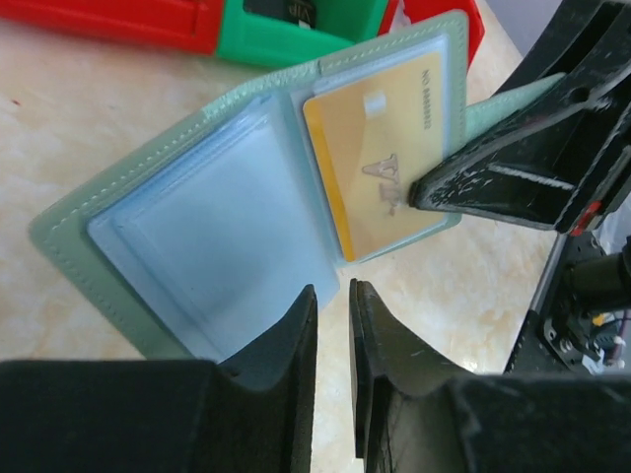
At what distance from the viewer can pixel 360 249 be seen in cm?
19.3

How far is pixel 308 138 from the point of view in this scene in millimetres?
152

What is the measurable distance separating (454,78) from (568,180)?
3.33 inches

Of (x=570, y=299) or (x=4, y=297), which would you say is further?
(x=570, y=299)

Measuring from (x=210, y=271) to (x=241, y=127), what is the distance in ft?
0.154

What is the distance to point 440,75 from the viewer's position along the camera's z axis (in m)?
0.156

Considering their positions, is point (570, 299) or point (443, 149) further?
point (570, 299)

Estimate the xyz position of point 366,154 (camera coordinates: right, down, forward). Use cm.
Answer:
(2.0, -3.2, 16.5)

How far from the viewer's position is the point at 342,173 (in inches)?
6.56

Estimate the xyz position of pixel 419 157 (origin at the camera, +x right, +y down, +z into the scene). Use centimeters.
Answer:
(4.4, -3.3, 17.7)

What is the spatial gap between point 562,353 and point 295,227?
1.293ft

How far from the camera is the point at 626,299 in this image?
0.416m

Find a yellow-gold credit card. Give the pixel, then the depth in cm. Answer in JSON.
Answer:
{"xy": [387, 158], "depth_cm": 17.1}

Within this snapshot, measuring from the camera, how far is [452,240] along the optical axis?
0.396 m

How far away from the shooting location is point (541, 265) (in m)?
0.466

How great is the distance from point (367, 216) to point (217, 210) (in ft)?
0.236

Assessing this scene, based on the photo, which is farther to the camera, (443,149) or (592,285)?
(592,285)

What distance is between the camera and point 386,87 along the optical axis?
0.151 metres
